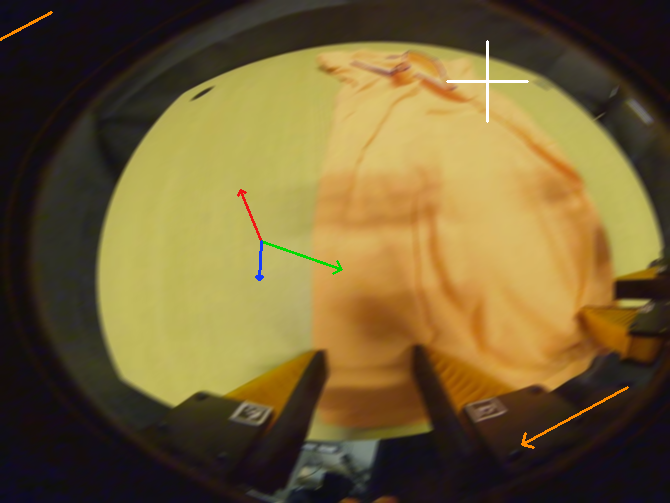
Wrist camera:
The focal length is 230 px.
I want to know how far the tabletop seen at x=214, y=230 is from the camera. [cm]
17.7cm
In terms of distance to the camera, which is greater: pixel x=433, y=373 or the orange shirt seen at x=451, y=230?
the orange shirt seen at x=451, y=230
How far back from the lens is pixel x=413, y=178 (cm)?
15.8cm
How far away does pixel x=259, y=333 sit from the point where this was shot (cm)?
15.0cm
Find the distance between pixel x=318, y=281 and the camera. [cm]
15.2cm
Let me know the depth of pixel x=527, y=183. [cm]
14.2cm
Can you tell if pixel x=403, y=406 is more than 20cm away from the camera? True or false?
false
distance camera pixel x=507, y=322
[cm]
11.9cm
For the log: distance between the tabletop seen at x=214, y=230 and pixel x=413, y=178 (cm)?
17.4cm
